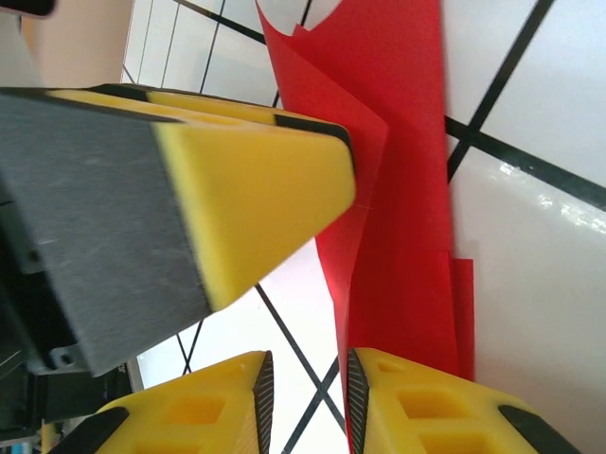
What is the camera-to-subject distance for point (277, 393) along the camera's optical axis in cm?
16.1

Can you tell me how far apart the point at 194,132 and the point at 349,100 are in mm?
72

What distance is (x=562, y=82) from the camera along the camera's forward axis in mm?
80

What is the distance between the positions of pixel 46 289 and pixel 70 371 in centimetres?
2.1

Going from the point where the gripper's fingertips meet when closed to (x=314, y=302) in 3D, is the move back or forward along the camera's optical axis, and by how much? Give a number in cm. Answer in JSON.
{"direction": "forward", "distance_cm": 5.1}

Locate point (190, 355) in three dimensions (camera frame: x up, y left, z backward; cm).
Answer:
(-8.1, 7.3, -24.4)

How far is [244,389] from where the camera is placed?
0.070m

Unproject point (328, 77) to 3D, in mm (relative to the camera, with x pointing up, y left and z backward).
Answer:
(54, -9, -132)

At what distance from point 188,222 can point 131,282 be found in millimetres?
17

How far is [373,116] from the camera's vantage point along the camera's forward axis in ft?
0.367

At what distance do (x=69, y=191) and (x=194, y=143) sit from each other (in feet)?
0.080

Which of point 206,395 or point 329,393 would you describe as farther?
point 329,393

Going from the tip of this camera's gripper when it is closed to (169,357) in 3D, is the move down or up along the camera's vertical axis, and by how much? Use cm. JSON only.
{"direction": "down", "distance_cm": 6.0}

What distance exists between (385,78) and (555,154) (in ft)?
0.182

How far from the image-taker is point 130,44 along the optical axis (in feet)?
1.504

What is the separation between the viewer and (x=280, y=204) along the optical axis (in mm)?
74

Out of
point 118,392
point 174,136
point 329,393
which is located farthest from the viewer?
point 118,392

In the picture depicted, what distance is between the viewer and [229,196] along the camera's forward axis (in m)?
0.067

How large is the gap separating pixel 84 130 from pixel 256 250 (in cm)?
3.5

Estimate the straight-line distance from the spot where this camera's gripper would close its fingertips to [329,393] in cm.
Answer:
4.9

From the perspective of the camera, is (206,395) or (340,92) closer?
(206,395)

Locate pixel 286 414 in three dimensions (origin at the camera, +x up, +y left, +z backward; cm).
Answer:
(-7.7, 0.7, -15.5)

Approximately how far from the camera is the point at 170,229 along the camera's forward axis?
0.066 m

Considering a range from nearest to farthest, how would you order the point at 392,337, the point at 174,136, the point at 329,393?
the point at 174,136, the point at 392,337, the point at 329,393

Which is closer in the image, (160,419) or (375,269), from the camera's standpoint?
(160,419)

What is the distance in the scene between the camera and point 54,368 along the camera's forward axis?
0.290ft

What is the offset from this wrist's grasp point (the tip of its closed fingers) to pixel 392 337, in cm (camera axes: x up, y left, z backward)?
(0.4, -2.4, -1.5)
